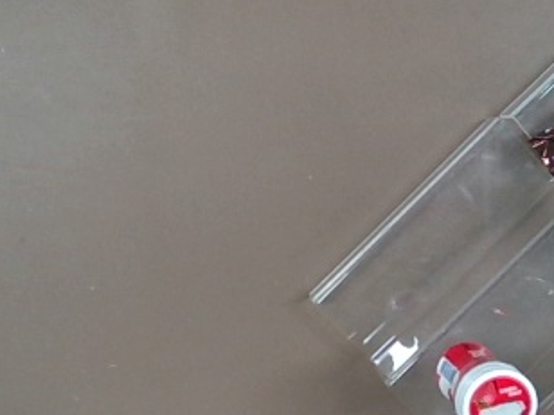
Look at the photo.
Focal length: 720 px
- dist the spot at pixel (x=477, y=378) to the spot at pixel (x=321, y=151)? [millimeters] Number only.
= 255
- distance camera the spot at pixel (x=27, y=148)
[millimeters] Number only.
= 619
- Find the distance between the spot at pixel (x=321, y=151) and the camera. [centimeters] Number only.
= 61.6
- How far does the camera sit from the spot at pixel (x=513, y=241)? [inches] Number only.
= 24.1
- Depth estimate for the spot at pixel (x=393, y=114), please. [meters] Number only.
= 0.615
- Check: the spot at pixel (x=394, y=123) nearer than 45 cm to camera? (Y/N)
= N
